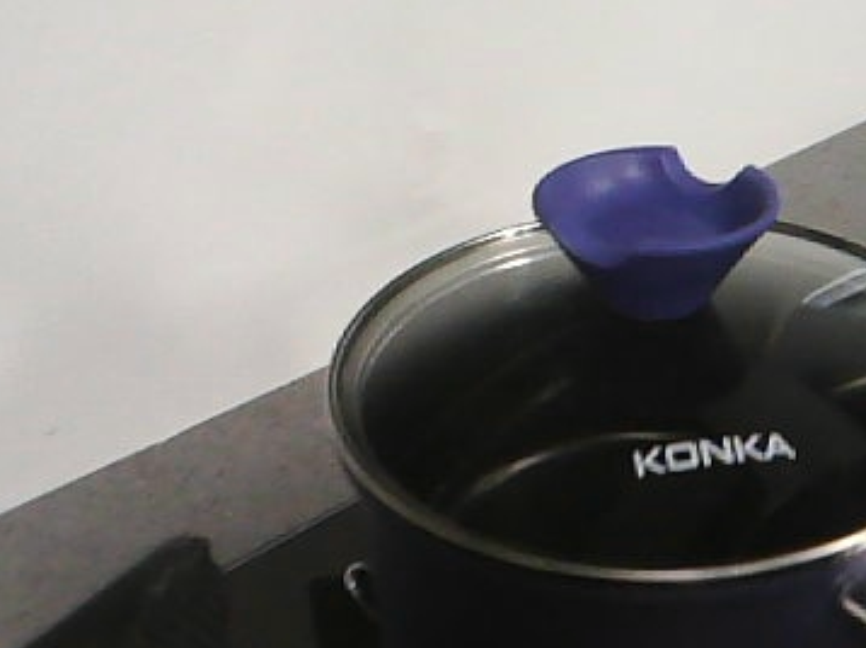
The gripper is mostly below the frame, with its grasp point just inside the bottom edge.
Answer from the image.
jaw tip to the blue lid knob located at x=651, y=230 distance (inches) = 7
